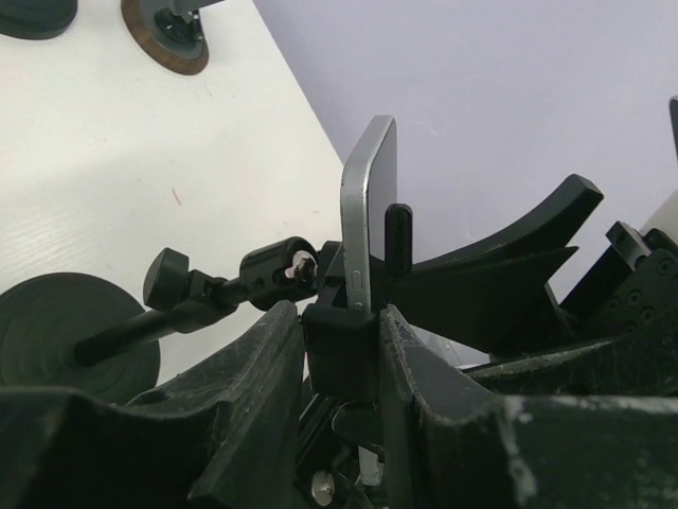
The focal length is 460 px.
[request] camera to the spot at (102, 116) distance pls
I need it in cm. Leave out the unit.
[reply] 38.1
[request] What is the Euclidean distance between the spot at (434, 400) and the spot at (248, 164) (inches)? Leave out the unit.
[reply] 18.2
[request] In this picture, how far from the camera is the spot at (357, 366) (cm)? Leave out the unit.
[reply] 14.5
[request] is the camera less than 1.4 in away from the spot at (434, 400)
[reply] No
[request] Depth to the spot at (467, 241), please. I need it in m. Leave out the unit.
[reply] 0.684
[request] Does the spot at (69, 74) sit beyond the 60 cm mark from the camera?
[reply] No
